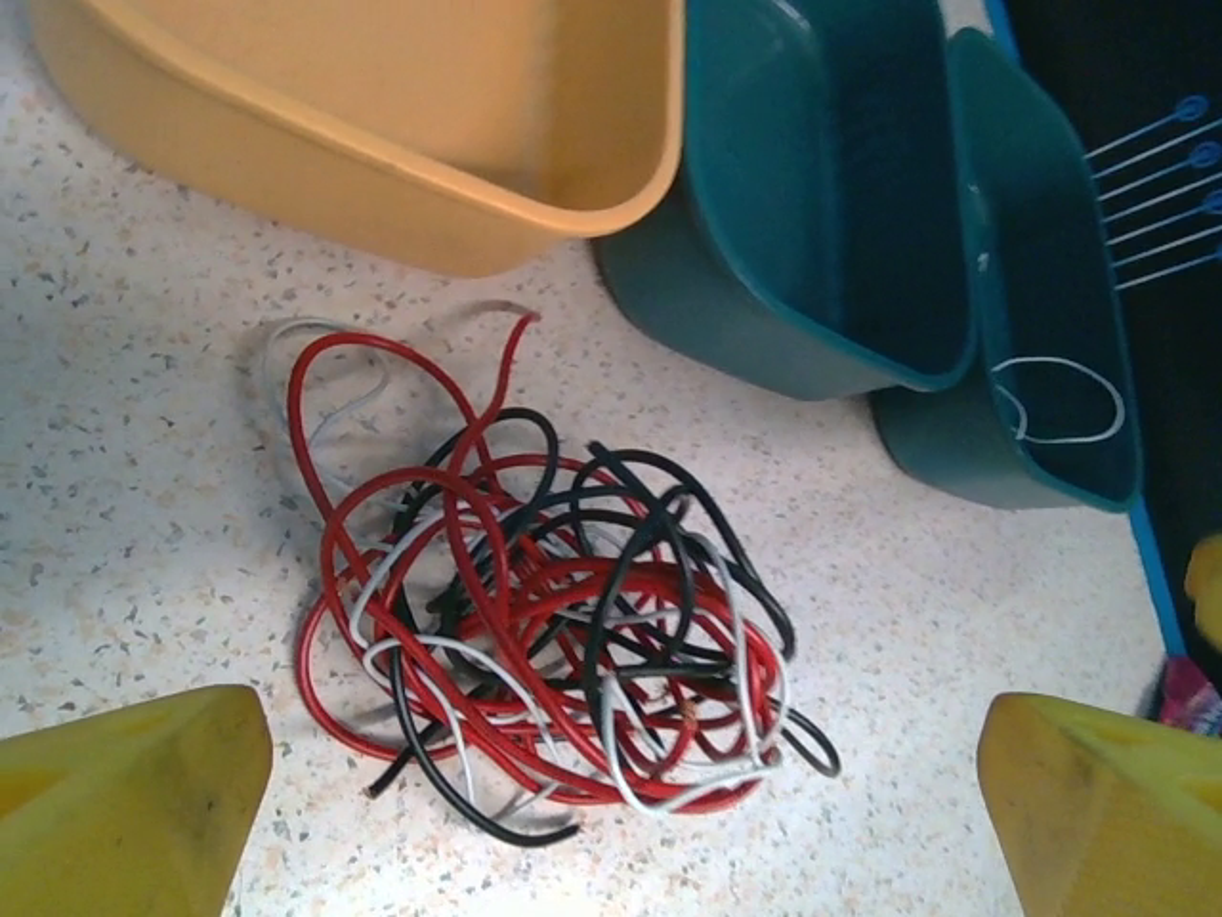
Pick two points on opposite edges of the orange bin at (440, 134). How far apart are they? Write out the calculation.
Actual size ≈ 14.5 cm
Opposite edges: (107, 137), (678, 137)
Size in the image = 678 − 107 = 571 px
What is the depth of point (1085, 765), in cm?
7.3
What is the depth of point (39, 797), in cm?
6.5
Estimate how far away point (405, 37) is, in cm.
24.1
